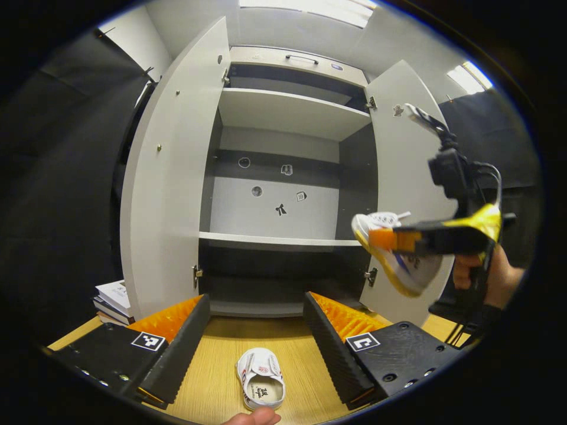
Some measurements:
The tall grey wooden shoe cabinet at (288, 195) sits 66.2 cm from the camera.
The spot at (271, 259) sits 64.6 cm from the camera.
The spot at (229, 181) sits 61.9 cm from the camera.
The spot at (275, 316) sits 37.7 cm from the camera.
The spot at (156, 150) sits 16.5 cm from the camera.
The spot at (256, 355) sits 31.7 cm from the camera.
